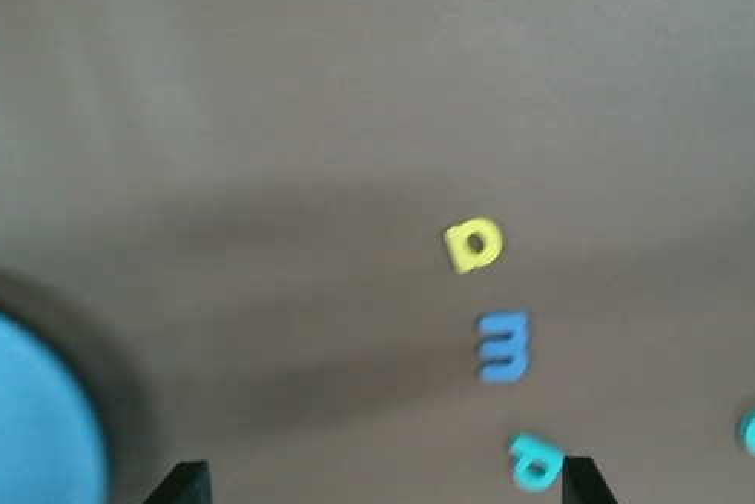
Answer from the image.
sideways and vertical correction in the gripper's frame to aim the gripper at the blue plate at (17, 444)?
left by 20.8 cm; down by 5.7 cm

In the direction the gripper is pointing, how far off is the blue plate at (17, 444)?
14.4 cm

